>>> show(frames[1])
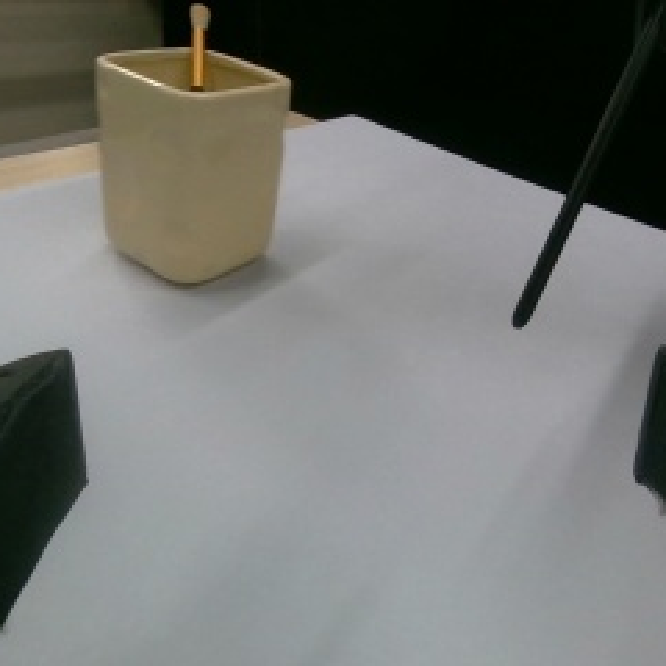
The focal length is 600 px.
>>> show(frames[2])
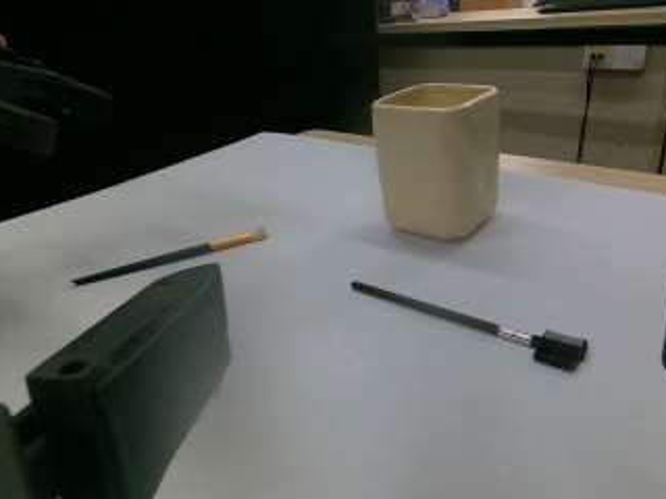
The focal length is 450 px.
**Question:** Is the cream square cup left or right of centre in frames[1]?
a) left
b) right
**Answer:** a

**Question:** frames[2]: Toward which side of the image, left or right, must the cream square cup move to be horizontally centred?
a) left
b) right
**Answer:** a

